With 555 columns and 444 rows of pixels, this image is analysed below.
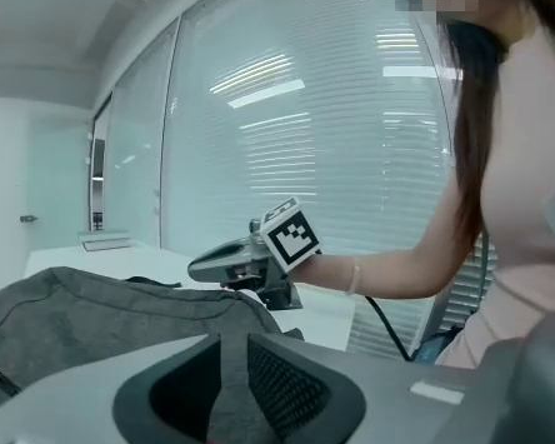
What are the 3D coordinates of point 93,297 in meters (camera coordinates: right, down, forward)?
(-0.292, 0.117, 0.195)

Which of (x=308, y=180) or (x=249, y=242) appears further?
(x=308, y=180)

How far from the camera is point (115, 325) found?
0.565ft

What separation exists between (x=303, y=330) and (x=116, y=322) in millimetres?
331

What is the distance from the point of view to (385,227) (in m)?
0.461

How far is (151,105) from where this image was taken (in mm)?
879

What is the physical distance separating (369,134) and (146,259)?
86.8cm

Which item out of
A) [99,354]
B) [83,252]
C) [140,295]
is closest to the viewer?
[99,354]

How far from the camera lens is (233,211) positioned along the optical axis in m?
0.653

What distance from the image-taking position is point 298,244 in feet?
0.789

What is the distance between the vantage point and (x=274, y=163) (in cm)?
58.5

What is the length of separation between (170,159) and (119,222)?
31.35 inches

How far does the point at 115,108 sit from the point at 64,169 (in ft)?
3.972

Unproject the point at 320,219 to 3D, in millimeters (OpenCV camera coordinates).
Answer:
(120, -8, 532)

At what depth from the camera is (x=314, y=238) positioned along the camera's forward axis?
245 mm

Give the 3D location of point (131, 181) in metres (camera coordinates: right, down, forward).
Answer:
(-0.917, -0.288, 0.978)

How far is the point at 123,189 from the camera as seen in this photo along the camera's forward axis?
1.051m

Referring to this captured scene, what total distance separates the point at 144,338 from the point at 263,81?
774 mm

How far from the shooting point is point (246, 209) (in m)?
0.628

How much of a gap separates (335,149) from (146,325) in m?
0.573

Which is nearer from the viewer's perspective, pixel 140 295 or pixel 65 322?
pixel 65 322

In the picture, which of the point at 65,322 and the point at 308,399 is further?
the point at 65,322

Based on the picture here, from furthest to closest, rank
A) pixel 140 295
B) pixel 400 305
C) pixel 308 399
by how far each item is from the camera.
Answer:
pixel 400 305, pixel 140 295, pixel 308 399
